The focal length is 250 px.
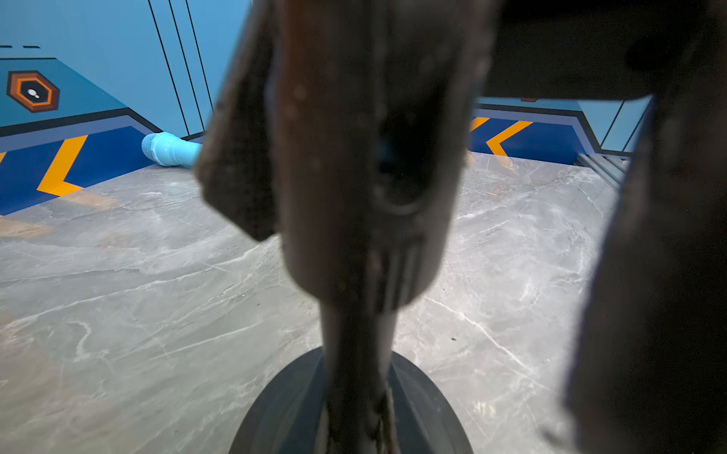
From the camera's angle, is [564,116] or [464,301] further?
[564,116]

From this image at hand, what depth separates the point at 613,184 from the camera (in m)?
0.404

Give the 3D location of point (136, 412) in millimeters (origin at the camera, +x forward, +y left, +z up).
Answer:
(137, 119, -96)

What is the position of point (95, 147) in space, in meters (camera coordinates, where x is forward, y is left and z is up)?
(0.385, 0.394, 0.106)

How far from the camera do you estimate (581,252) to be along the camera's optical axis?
0.260 metres

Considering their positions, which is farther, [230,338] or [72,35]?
[72,35]

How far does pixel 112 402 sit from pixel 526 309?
27.7 cm

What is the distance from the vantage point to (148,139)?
1.289ft

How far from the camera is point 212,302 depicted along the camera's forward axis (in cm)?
19.7

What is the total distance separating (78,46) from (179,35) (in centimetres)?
15.9

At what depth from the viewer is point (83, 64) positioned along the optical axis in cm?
35.4

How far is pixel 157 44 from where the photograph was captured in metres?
0.433

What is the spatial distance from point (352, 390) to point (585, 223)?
1.228 feet

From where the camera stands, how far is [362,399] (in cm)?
6.3

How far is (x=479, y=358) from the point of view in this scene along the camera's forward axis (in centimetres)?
16.6

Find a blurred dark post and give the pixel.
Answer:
(361, 196)

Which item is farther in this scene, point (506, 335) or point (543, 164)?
point (543, 164)

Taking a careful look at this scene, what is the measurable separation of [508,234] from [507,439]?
0.656ft
